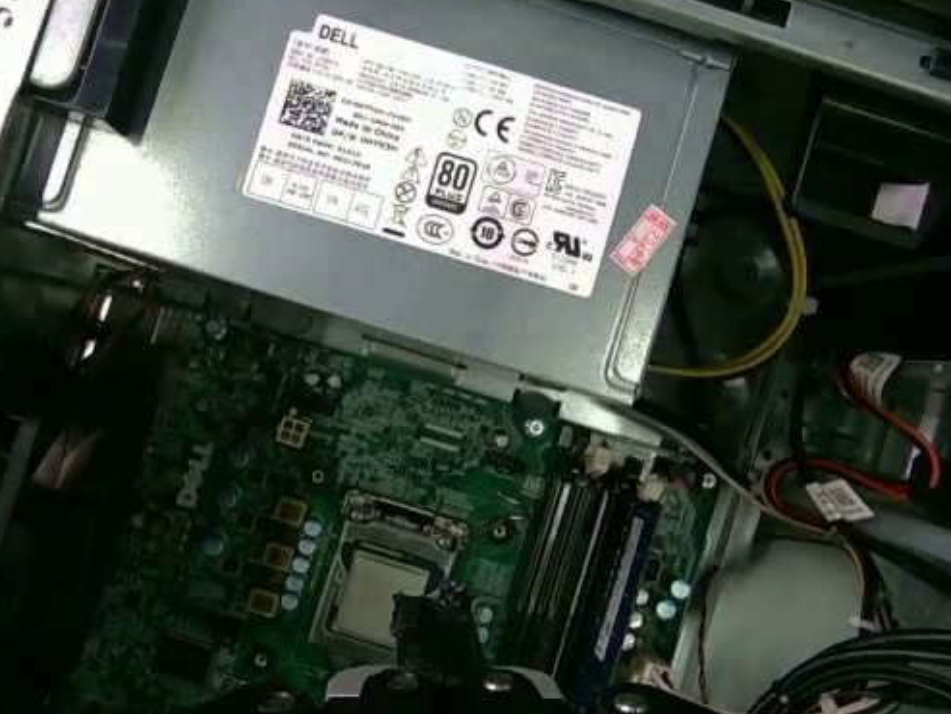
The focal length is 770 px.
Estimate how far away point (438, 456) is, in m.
0.303
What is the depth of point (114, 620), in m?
0.298
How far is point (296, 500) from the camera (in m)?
0.293
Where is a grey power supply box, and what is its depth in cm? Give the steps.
Location: (448, 155)
Endpoints: (167, 66), (683, 234)
Size in pixels = √((683 − 167)² + (234 − 66)²) = 543 px
True size ≈ 11.6 cm
Depth = focal length × true size ÷ size in pixels = 770 × 11.6 ÷ 543 = 16.4 cm
